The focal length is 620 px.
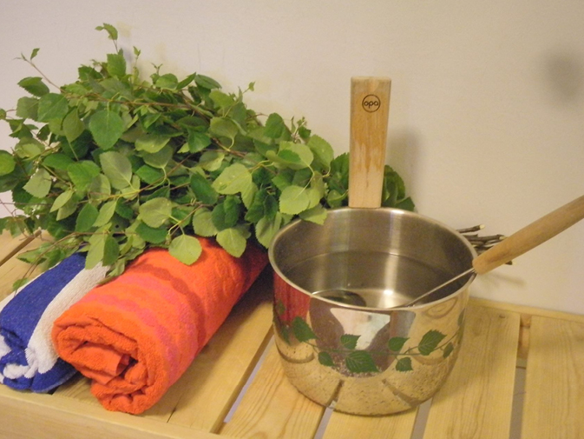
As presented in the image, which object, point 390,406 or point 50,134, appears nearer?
point 390,406

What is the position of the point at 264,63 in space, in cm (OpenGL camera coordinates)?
(-3, 18, -69)

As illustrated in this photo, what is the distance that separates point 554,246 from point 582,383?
0.15m

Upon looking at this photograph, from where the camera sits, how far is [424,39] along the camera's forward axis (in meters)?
0.62

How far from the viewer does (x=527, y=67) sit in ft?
1.99

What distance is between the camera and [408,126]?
67cm

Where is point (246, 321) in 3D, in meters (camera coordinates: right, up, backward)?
(-0.05, -0.11, -0.68)

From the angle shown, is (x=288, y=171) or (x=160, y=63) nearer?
(x=288, y=171)

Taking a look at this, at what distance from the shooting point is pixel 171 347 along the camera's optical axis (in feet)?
1.71

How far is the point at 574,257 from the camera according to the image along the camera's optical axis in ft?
2.19

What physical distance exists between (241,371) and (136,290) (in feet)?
0.44

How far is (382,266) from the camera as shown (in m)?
0.67

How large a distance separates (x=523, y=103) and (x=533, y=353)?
255 mm

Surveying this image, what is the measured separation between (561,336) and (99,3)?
2.10ft

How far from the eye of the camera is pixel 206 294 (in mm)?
584

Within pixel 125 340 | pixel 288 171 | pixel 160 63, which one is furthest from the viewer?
pixel 160 63

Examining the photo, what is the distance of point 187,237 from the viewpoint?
23.7 inches

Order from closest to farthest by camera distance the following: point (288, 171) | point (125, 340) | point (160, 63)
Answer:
point (125, 340)
point (288, 171)
point (160, 63)

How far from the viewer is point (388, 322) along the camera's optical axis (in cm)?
48

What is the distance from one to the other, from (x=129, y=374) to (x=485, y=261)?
0.31 m

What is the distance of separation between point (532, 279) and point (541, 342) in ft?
0.25

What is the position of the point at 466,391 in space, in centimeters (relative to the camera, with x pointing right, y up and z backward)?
(17, -16, -59)

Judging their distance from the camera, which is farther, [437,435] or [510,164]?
[510,164]
